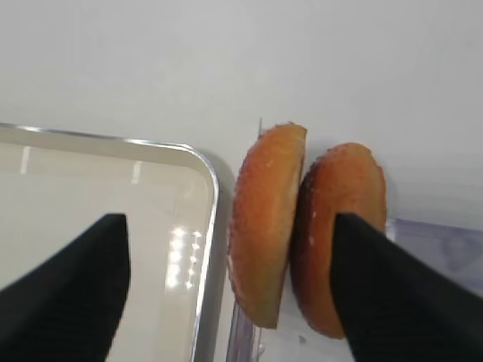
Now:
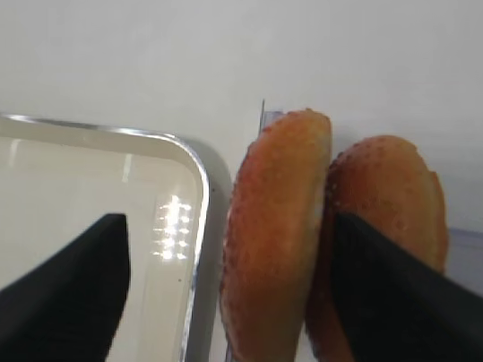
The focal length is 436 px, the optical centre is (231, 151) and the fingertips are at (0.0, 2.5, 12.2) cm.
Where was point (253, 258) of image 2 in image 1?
[250, 222]
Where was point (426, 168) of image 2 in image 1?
[375, 163]
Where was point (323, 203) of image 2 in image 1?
[298, 184]
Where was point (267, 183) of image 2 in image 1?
[260, 171]
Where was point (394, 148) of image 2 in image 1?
[354, 150]
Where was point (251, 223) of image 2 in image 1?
[248, 199]
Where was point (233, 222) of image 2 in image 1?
[237, 201]
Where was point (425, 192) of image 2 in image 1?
[372, 178]
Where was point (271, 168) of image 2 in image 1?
[262, 161]
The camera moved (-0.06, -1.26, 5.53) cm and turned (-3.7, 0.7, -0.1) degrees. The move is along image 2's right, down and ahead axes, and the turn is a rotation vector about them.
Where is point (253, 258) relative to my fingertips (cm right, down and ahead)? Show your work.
In image 1: (250, 222)
Lens distortion: small
With the camera's turn undone = (250, 222) rotated by (3.7, -0.7, 0.1) degrees = (244, 193)
Shift in y = 193 - 258 = -65 px
Pixels from centre = 193 - 151 = 42 px
Depth = (focal length × move down - pixels from centre × move ahead) / shift = (436 × (-1.26) - 42 × 5.53) / (-65) = (-549.36 - 232.26) / (-65) = -781.62 / (-65) = 12.0 cm
Right of the camera = (x - centre x) × depth / focal length = (253 - 231) × 12.0 / 436 = 0.6 cm
Down from the camera = (y - centre y) × depth / focal length = (258 - 151) × 12.0 / 436 = 2.9 cm
Offset = (right, down, depth) - fingertips = (0.6, 2.9, 12.0) - (0.0, 2.5, 12.2) = (0.6, 0.4, -0.2) cm
Would the fingertips close on that exact spot? yes
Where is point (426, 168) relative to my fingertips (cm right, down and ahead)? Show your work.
In image 1: (375, 163)
Lens distortion: small
With the camera's turn undone = (375, 163) rotated by (3.7, -0.7, 0.1) degrees = (369, 135)
Shift in x = 369 - 426 = -57 px
Pixels from centre = 369 - 231 = 138 px
Depth = (focal length × move right - pixels from centre × move ahead) / shift = (436 × (-0.06) - 138 × 5.53) / (-57) = (-26.16 - 763.14) / (-57) = -789.3 / (-57) = 13.8 cm
Right of the camera = (x - centre x) × depth / focal length = (426 - 231) × 13.8 / 436 = 6.2 cm
Down from the camera = (y - centre y) × depth / focal length = (168 - 151) × 13.8 / 436 = 0.5 cm
Offset = (right, down, depth) - fingertips = (6.2, 0.5, 13.8) - (0.0, 2.5, 12.2) = (6.2, -2.0, 1.6) cm
Would the fingertips close on that exact spot? no
